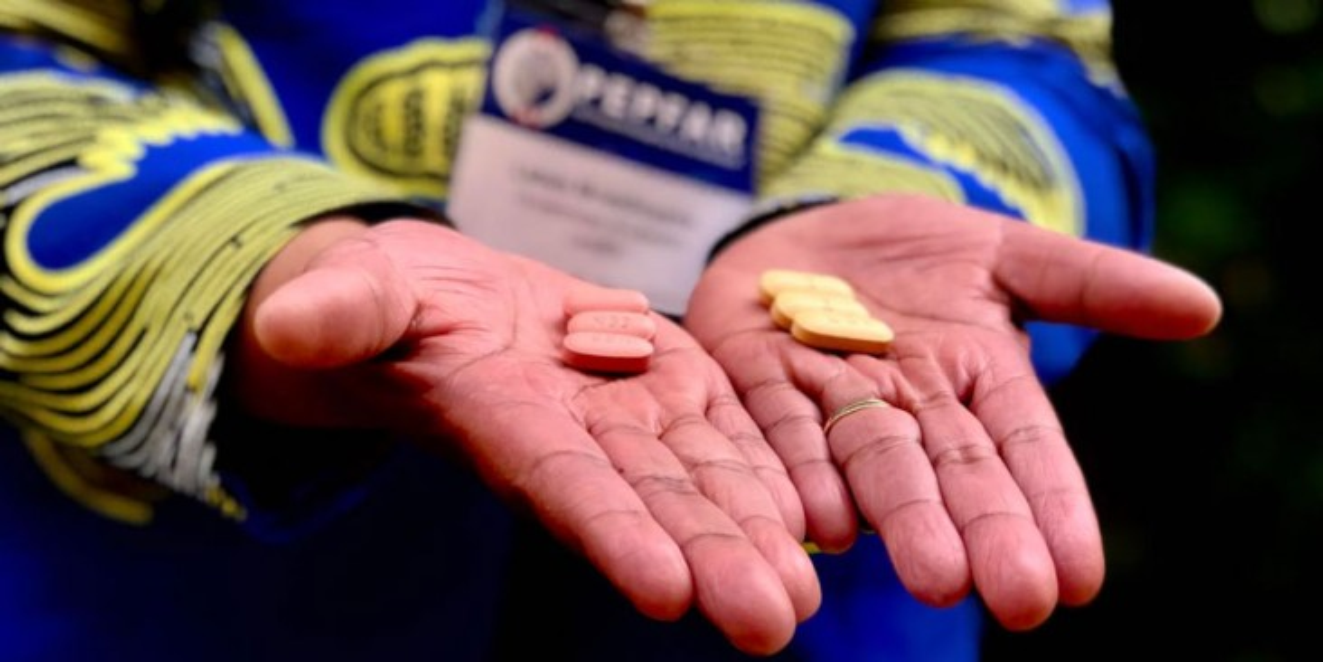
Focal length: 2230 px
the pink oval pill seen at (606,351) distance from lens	44.8 centimeters
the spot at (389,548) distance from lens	53.6 centimeters
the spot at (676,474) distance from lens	42.0 centimeters
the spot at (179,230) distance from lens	46.0 centimeters
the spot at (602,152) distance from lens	55.2 centimeters
